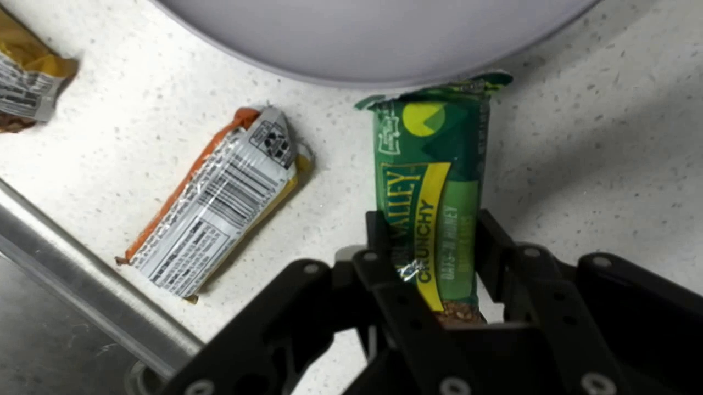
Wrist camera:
> Estimate the orange-and-silver bar @ (214, 203)'s real width, not how big it looks in the image. (in m) Leave out the unit.
0.039
> How long is the orange-and-silver bar @ (214, 203), as best you can tell? (in m) Leave out the unit.
0.107
> How far is the gray plate @ (373, 38) to the green-wrapped bar @ (423, 143)? (in m) Leave out the unit.
0.064
